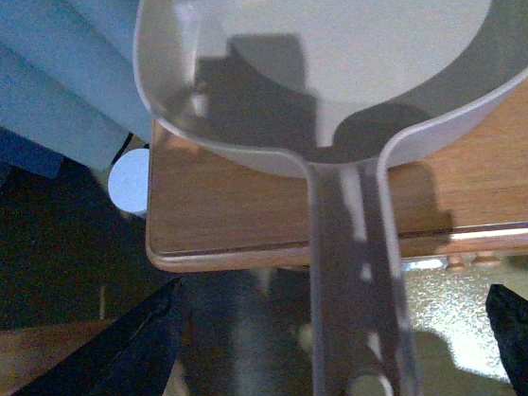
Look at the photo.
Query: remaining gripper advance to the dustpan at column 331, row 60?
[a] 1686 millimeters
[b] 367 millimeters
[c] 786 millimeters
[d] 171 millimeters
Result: [d]
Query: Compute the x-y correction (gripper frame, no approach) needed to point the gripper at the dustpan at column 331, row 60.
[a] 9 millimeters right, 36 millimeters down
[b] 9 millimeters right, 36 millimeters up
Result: [b]
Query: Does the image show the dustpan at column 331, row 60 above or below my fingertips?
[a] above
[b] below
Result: [a]
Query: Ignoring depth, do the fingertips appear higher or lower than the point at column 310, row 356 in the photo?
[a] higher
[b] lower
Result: [a]
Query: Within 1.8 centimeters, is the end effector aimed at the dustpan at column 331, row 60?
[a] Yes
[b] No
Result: [b]
